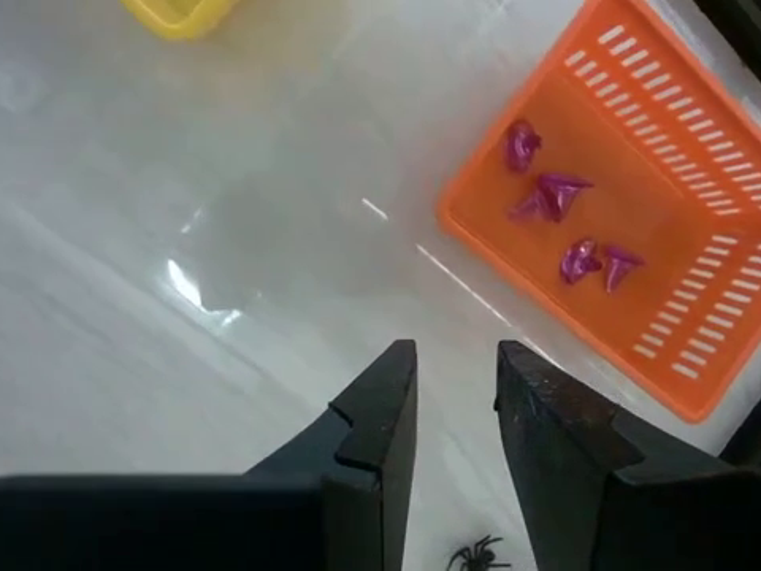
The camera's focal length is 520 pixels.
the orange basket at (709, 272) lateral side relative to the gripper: right
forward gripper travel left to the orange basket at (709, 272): 148 millimeters
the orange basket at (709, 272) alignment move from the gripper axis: 135 millimeters to the right; 30 millimeters down
